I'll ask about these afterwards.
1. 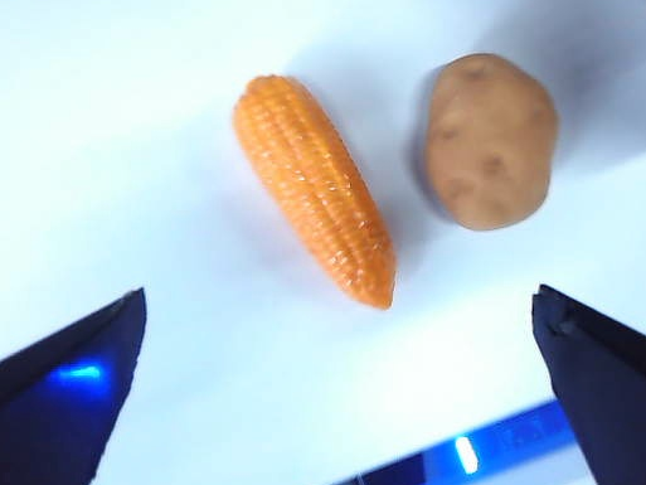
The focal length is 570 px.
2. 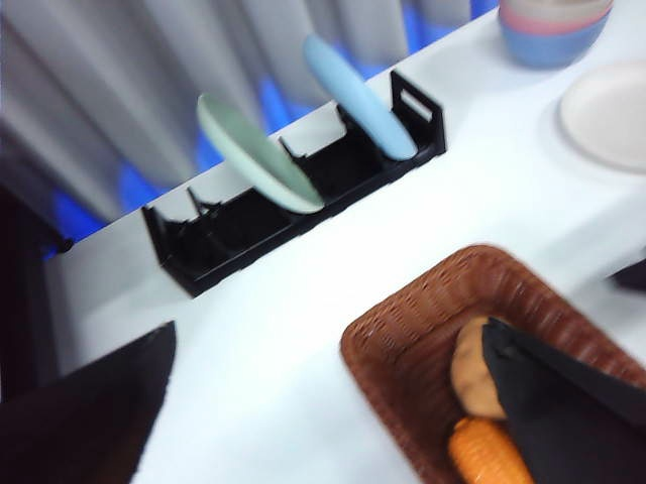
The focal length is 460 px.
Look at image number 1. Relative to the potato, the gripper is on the left.
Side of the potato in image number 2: right.
